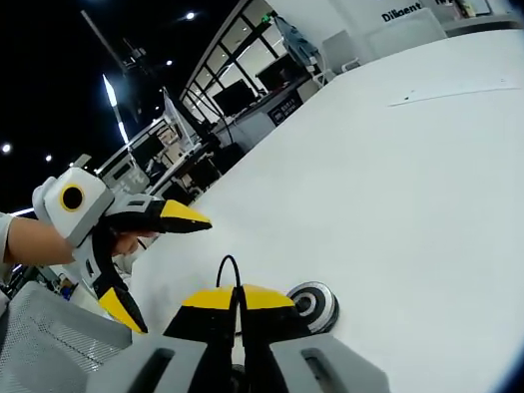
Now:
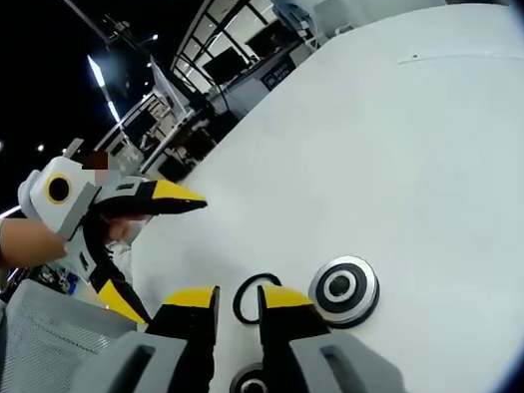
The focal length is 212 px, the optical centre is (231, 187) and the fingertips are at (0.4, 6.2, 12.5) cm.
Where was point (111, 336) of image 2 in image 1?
[106, 342]
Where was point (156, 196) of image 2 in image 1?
[164, 214]
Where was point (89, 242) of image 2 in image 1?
[96, 252]
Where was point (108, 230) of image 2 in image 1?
[115, 243]
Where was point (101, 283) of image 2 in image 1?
[103, 291]
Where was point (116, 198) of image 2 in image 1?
[126, 213]
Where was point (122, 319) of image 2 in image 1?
[119, 326]
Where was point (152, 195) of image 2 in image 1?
[160, 213]
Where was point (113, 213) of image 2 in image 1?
[122, 227]
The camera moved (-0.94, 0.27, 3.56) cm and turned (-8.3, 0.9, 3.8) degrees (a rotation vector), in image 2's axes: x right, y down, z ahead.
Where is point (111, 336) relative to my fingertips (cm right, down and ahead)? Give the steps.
In image 1: (106, 342)
Lens distortion: too large to triangulate
Depth by eye ≈ 20.2 cm
Right of the camera ≈ -16.5 cm
Down from the camera ≈ 20.5 cm
From the fingertips = (right, down, depth) - fingertips = (-16.5, 20.5, 20.2) - (0.4, 6.2, 12.5) = (-16.9, 14.3, 7.7) cm
Between the fingers? no
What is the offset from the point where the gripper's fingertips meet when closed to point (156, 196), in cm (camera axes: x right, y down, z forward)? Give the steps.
In image 1: (164, 214)
Lens distortion: small
With the camera's turn undone = (164, 214) rotated by (8.3, -0.9, -3.8) degrees = (162, 188)
Parallax in y = 188 - 196 = -8 px, too small to triangulate
Depth by eye ≈ 17.4 cm
Right of the camera ≈ -6.4 cm
Down from the camera ≈ 0.7 cm
From the fingertips = (right, down, depth) - fingertips = (-6.4, 0.7, 17.4) - (0.4, 6.2, 12.5) = (-6.8, -5.5, 4.9) cm
Between the fingers? no
